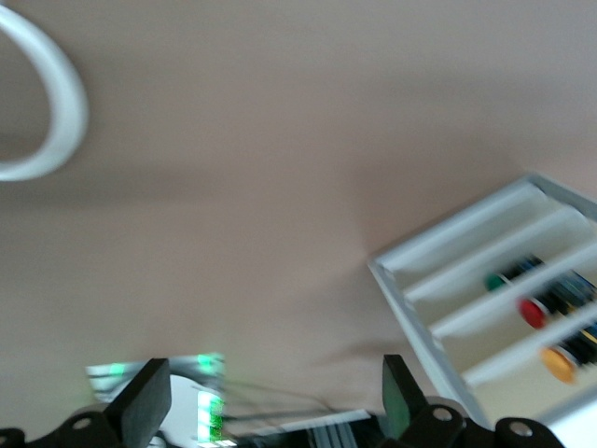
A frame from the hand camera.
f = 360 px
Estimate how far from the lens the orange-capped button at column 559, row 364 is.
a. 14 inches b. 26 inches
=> a. 14 inches
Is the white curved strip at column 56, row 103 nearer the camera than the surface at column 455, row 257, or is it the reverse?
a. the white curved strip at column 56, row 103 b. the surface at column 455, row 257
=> a. the white curved strip at column 56, row 103
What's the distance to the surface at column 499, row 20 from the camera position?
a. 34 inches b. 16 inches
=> b. 16 inches
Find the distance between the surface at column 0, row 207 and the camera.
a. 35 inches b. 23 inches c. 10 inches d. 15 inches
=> d. 15 inches
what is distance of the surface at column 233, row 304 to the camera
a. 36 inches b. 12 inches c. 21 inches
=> c. 21 inches
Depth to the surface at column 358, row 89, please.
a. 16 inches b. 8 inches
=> a. 16 inches
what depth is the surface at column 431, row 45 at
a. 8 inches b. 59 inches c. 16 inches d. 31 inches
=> c. 16 inches
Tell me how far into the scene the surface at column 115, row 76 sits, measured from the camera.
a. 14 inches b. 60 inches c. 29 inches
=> a. 14 inches
